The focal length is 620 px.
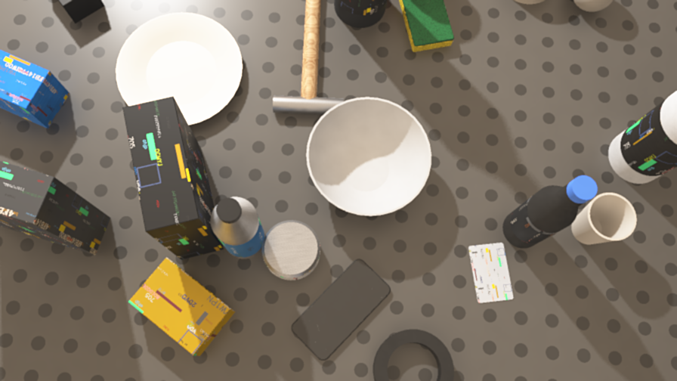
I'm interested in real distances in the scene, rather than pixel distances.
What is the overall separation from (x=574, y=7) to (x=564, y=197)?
1.525 feet

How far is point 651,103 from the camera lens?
3.335 ft

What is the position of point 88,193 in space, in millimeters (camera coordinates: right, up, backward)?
(-381, -5, -942)

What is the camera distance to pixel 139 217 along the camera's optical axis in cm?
93.5

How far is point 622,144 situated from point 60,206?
804 mm

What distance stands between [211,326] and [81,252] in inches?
9.47

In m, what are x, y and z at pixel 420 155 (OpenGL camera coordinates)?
(0.124, 0.053, -0.930)

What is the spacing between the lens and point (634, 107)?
101.3 centimetres

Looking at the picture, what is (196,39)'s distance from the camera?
101.2cm

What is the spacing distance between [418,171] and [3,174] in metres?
0.553

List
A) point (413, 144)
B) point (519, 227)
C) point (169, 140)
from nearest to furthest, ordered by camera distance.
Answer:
point (169, 140) → point (519, 227) → point (413, 144)

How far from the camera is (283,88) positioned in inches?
39.41

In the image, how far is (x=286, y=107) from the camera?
968mm

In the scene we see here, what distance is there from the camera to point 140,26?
3.279 ft

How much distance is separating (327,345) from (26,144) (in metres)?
0.558

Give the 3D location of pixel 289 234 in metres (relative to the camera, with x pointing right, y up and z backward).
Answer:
(-0.072, -0.064, -0.900)

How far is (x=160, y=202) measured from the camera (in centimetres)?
73.4

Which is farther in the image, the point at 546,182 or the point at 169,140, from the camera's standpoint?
the point at 546,182

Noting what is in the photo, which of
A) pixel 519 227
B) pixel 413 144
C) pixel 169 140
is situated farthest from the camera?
pixel 413 144

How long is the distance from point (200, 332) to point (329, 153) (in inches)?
12.82

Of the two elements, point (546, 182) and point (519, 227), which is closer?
point (519, 227)

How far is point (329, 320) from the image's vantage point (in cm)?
89.4

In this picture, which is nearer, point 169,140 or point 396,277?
point 169,140
